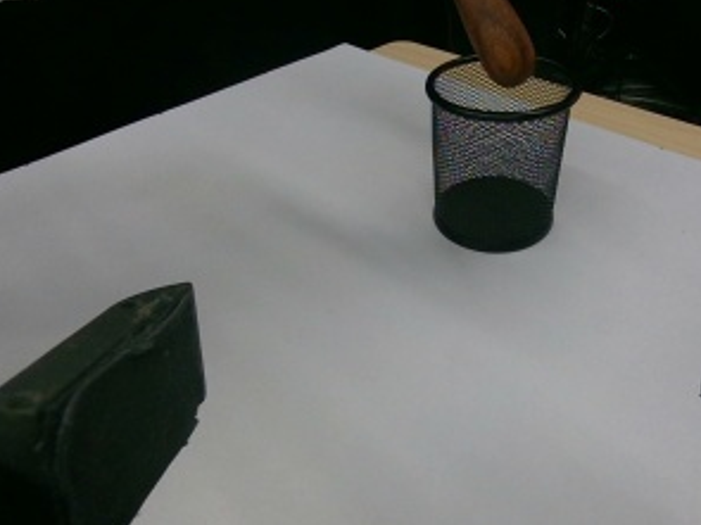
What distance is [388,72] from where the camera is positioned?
22.14 inches

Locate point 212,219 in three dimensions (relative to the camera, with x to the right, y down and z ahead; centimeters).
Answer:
(-10.0, -3.2, 39.4)

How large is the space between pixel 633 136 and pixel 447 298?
276 millimetres

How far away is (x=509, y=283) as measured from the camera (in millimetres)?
308

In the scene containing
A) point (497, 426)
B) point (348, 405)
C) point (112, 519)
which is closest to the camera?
point (112, 519)

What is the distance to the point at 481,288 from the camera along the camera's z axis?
30.9 centimetres

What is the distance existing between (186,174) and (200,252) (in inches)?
4.33

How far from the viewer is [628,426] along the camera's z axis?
23.0 centimetres

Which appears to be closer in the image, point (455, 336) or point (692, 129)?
point (455, 336)

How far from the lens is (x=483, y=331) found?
0.284 m

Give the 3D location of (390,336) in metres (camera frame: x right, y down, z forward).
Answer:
(0.024, 0.042, 0.291)

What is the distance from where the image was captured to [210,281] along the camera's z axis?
0.343 metres

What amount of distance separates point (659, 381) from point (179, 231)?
323 mm

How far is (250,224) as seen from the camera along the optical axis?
0.384 meters

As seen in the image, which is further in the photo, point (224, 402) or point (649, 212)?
point (649, 212)

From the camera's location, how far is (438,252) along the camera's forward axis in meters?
0.337

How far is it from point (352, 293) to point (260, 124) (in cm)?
24.9

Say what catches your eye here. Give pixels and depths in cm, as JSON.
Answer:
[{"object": "cup", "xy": [497, 162], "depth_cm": 28.9}]
